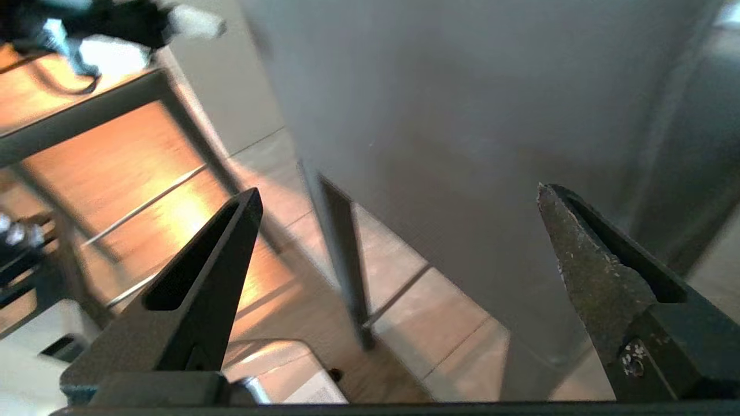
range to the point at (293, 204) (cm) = 114
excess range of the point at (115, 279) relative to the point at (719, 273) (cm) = 36
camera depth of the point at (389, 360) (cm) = 78
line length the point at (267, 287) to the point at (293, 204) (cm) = 29
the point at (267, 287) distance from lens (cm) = 95
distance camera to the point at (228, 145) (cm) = 141
